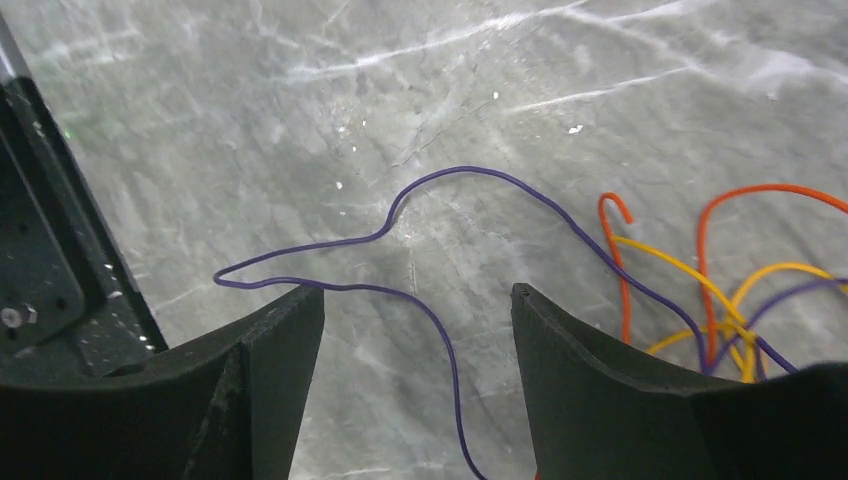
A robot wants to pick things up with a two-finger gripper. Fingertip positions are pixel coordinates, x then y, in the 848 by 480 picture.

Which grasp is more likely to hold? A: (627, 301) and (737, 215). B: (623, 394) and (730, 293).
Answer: A

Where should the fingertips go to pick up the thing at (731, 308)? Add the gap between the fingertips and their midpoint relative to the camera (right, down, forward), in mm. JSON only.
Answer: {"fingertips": [[634, 321], [751, 214]], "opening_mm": 49, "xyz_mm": [84, 10, 140]}

